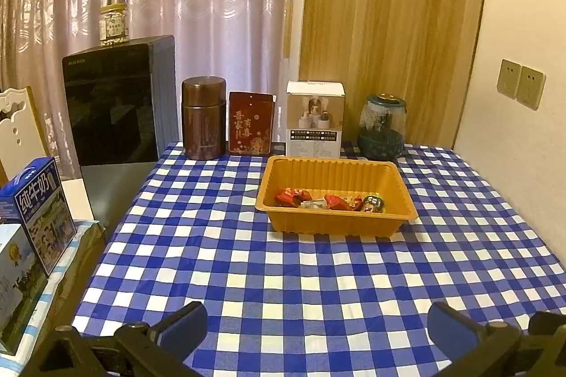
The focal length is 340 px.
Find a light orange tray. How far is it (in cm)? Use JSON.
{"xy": [282, 221], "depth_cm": 57.8}
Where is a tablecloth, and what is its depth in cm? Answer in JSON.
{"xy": [327, 280], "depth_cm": 51.0}
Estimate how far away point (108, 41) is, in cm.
79.6
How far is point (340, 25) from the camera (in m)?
0.76
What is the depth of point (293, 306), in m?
0.46
